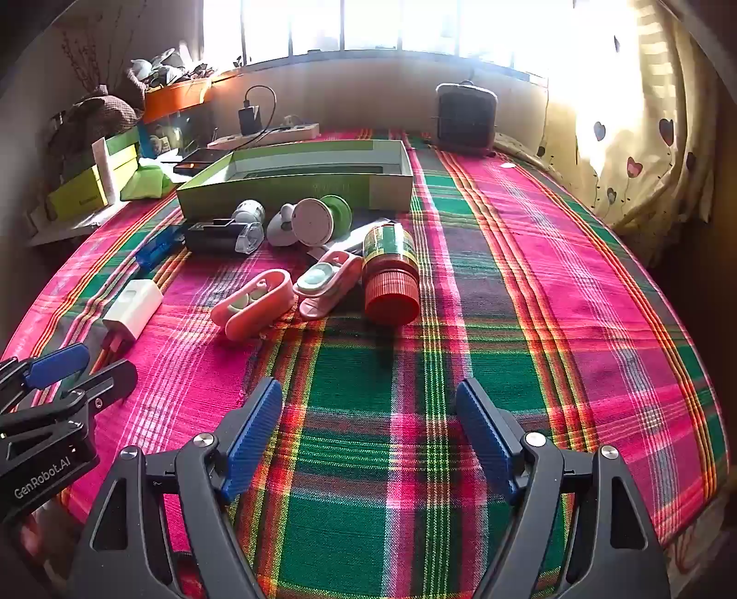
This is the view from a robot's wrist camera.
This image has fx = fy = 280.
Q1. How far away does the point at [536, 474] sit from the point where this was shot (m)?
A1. 0.05m.

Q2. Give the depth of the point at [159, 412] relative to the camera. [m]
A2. 0.11m.

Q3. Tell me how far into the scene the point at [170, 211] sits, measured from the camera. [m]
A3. 0.28m.

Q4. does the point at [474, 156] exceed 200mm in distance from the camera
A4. Yep.

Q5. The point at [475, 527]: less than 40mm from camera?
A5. Nope.

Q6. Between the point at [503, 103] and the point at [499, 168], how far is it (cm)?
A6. 31cm.

